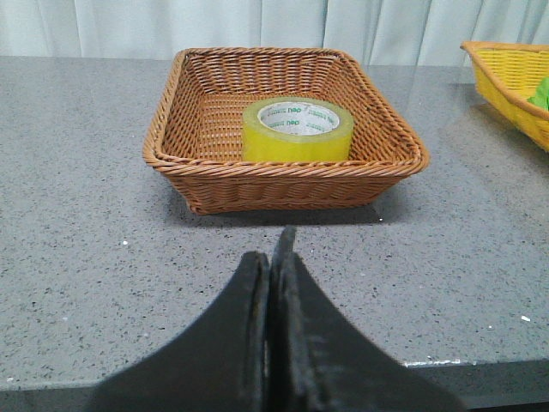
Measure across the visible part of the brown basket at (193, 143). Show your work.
True size ≈ 24.3 cm
Edge pixels: (147, 133), (404, 122)
Size in pixels = √((404 − 147)² + (133 − 122)²) = 257 px
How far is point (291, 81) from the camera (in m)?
0.617
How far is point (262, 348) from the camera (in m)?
0.083
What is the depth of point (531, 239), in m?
0.375
